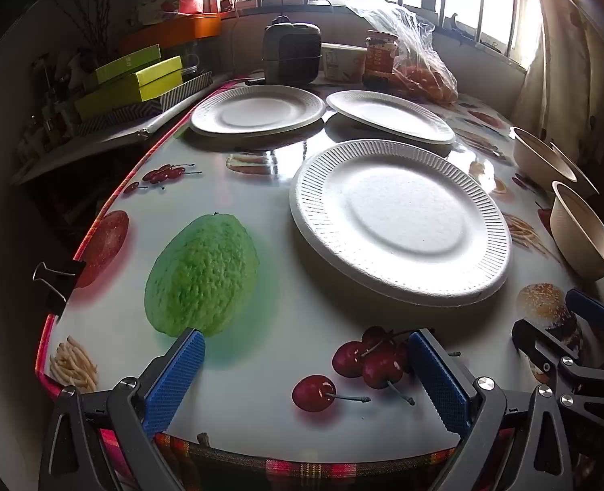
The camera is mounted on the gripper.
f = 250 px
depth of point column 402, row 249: 15 cm
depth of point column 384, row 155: 21 cm
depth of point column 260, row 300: 13 cm
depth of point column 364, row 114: 28 cm
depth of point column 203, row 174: 21 cm
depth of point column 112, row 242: 16 cm
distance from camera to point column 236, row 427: 9 cm
